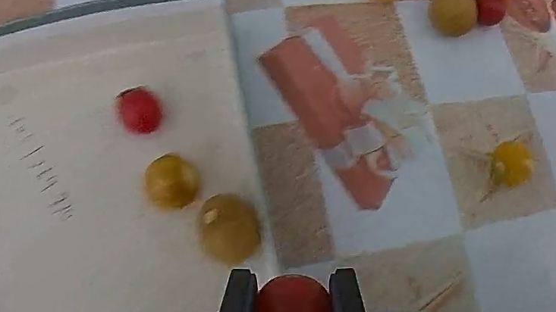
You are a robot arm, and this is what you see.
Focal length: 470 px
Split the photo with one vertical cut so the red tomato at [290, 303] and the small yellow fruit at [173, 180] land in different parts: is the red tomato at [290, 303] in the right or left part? right
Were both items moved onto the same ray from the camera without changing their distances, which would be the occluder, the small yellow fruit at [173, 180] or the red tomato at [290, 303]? the red tomato
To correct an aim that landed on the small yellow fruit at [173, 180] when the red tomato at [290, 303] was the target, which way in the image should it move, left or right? right
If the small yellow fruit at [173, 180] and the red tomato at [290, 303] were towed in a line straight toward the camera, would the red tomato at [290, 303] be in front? yes
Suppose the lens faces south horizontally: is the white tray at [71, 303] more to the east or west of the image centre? east
